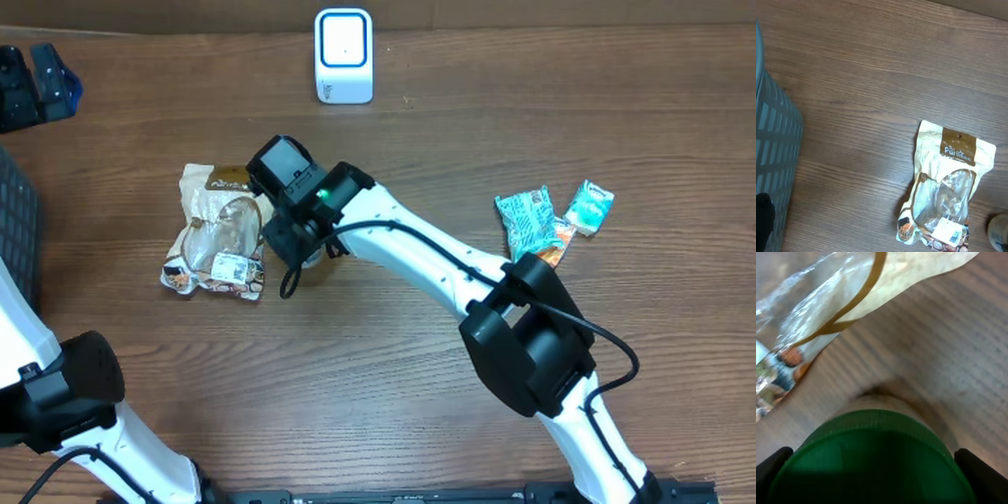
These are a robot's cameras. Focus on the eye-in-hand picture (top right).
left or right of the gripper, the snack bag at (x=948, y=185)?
Right.

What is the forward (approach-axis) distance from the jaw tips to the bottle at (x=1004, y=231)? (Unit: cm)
Approx. 18.1 cm.

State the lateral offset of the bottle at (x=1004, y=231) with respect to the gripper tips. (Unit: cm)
19.1 cm right.

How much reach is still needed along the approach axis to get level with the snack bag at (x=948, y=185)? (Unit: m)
Approx. 0.253 m.

